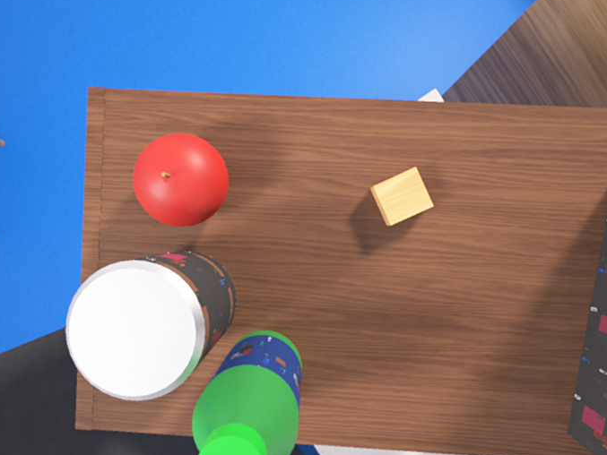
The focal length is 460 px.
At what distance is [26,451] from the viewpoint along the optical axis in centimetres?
65.4

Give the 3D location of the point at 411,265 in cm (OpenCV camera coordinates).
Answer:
(7.9, 2.8, 34.1)

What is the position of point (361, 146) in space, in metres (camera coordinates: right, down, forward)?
(0.043, -0.059, 0.341)

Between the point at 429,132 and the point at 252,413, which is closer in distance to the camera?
the point at 252,413

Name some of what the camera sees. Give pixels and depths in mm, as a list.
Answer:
- bottle [247, 416]: 218 mm
- can [149, 321]: 234 mm
- block [402, 196]: 324 mm

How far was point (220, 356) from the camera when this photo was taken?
13.52 inches

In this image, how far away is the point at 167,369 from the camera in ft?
0.77

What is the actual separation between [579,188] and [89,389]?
394 mm

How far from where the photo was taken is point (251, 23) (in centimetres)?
182.8

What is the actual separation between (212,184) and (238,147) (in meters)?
0.06

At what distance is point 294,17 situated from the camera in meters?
1.82

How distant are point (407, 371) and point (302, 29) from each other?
1729 millimetres

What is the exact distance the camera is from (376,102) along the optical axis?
34.1cm

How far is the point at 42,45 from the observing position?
6.048 feet

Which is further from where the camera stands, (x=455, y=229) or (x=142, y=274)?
(x=455, y=229)

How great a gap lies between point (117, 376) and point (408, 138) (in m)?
0.25

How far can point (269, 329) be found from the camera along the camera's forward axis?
1.124 feet
